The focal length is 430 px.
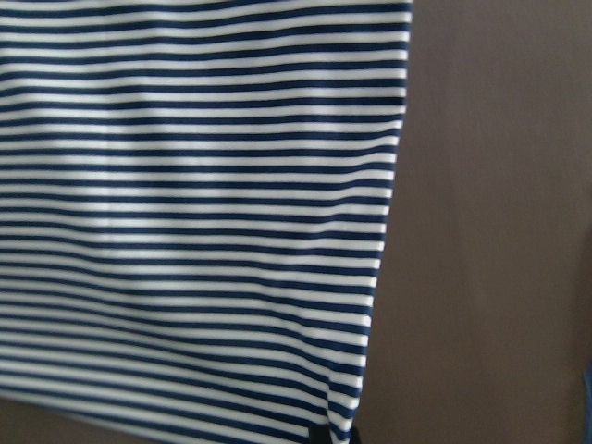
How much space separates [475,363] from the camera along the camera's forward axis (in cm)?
17.3

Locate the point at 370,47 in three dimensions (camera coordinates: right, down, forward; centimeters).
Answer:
(3.0, -7.0, 17.4)

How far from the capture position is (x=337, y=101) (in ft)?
0.571

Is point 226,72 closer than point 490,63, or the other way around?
point 490,63

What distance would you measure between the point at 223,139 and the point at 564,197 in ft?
0.446

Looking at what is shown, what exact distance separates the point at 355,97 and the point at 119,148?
0.338 feet

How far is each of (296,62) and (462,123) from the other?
71 millimetres

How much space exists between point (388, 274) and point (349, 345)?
0.107 feet

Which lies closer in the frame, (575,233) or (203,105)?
(575,233)

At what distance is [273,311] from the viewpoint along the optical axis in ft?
0.558

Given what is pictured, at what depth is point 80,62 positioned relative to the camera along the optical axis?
0.189 metres

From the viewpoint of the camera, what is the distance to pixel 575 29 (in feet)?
0.503

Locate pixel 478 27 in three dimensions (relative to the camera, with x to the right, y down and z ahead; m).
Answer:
(0.067, -0.071, 0.157)

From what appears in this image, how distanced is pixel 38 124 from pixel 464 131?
17.8 cm

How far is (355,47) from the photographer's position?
17.4 centimetres

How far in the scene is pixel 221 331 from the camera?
0.171m

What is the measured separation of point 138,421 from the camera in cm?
17.6

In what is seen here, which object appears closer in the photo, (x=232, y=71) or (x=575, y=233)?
(x=575, y=233)

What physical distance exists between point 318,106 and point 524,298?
4.39 inches

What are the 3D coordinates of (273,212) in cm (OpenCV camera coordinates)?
(-1.0, -0.3, 17.5)

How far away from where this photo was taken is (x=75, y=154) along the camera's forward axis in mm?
185
